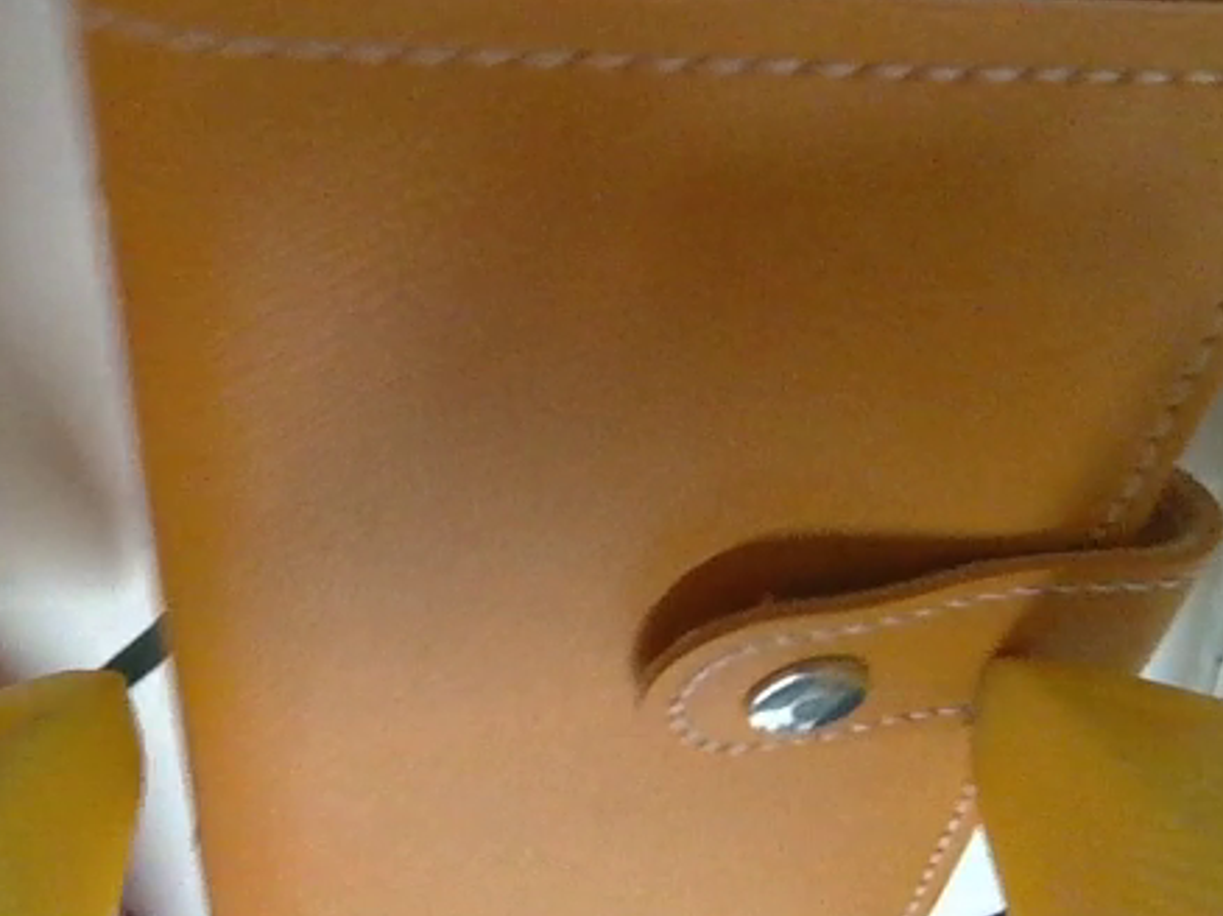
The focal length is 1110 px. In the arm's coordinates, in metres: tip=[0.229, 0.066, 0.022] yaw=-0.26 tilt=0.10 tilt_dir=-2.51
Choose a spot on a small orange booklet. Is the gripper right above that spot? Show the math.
Small orange booklet: pixel (696, 420)
Where the gripper would land: (548, 723)
Offset right in the picture ≈ 0.011 m
Offset up in the picture ≈ 0.034 m
Picture right, in the arm's axes = (cos(yaw), sin(yaw)) = (cos(-0.26), sin(-0.26)) = (0.966, -0.257)
Picture up, in the arm's axes = (-sin(yaw), cos(yaw)) = (0.257, 0.966)
Move = offset right * picture right + offset up * picture up = 0.011 * (0.966, -0.257) + 0.034 * (0.257, 0.966) = (0.019, 0.030) m
Target = tip + move = (0.229, 0.066) + (0.019, 0.030) = (0.248, 0.096) m
Distance to move = sqrt(0.019^2 + 0.030^2) = 0.036 m
Lined up (within 0.02 m)? 0.036 >= 0.02, so no
